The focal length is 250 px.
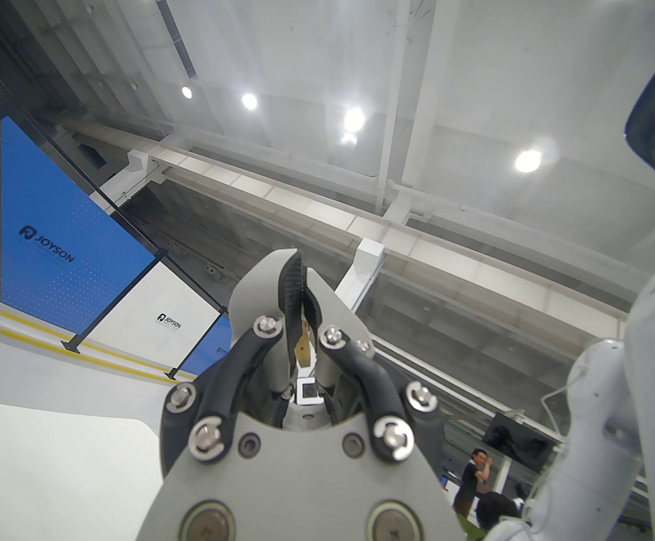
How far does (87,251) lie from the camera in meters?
1.802

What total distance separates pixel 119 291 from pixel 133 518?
92.51 inches

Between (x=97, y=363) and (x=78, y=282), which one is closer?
(x=78, y=282)

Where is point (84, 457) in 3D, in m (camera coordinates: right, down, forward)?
(-0.374, 0.306, 0.367)

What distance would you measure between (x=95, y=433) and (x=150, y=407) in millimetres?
2140

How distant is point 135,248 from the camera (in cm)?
212.2

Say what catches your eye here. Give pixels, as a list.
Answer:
- small brass key (302, 349)

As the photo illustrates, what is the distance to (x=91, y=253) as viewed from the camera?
1837 millimetres

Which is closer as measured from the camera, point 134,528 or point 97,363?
point 134,528

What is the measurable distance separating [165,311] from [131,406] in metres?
1.039

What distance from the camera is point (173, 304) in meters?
2.736

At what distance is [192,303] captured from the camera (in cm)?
297.8

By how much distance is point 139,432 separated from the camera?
546mm

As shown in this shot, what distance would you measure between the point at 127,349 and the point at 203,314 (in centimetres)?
93.9

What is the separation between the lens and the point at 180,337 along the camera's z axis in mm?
3062

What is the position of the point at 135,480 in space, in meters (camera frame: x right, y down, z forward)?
(-0.311, 0.369, 0.403)

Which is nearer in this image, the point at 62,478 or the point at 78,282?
the point at 62,478

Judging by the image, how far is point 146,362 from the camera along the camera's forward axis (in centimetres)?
275.4
